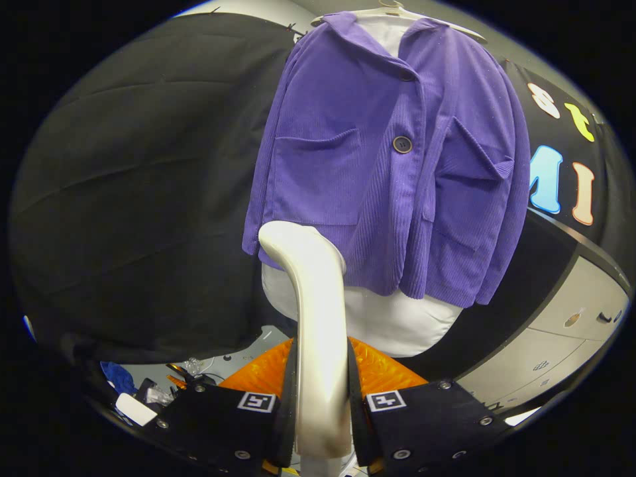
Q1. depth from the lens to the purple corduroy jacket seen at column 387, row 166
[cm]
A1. 20.1 cm

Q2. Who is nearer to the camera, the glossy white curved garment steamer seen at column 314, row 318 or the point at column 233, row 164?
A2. The glossy white curved garment steamer seen at column 314, row 318

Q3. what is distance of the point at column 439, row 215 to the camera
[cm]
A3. 20.1 cm

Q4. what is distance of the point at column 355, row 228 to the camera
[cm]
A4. 24.3 cm

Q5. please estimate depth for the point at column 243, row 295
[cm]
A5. 100.9 cm

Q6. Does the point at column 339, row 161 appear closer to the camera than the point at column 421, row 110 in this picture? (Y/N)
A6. N

